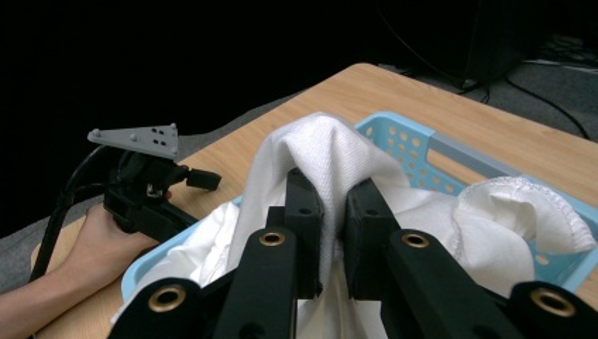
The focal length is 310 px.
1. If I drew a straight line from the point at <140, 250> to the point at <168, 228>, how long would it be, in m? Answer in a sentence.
A straight line from the point at <140, 250> to the point at <168, 228> would be 0.050m long.
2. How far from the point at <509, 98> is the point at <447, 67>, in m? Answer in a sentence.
Going straight from the point at <447, 67> to the point at <509, 98> covers 0.330m.
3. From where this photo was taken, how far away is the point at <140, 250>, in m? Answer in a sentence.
Seen from the camera, the point at <140, 250> lies at a depth of 0.305m.
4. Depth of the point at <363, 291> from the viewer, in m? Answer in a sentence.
In this image, the depth of the point at <363, 291> is roughly 0.081m.
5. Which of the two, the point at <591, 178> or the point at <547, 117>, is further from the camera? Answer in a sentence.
Comparing how far the point at <591, 178> and the point at <547, 117> are from the camera, the farther is the point at <547, 117>.
